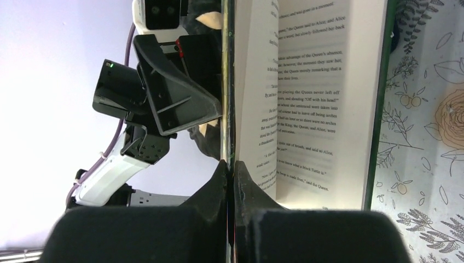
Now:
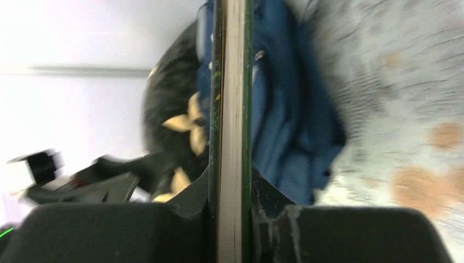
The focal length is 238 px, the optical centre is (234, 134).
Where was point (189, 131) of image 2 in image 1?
[222, 32]
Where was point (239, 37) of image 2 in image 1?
moved
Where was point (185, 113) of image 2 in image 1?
[220, 10]
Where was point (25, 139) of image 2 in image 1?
[69, 27]
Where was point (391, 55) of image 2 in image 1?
out of view
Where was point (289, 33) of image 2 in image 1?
out of view
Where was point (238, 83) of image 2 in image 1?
moved
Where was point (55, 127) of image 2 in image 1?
[94, 17]
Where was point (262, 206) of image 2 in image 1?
on the gripper
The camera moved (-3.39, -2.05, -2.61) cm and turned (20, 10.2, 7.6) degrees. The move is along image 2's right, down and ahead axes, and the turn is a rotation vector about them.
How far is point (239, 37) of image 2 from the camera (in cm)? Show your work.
In image 1: it moved, so can't triangulate
Depth by eye ≈ 9.1 cm
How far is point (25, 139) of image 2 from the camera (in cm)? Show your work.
In image 1: (69, 27)
Lens distortion: small
Without the rotation = (69, 27) rotated by (-20, -10.2, -7.6) degrees = (6, 134)
Disparity in x = 6 − 25 = -19 px
Pixels from centre = 6 − 234 = -228 px
Depth = (focal length × move right − pixels from centre × move ahead) / disparity = (238 × (-3.39) − (-228) × (-2.61)) / (-19) = (-806.82 − 595.08) / (-19) = -1401.9 / (-19) = 73.8 cm
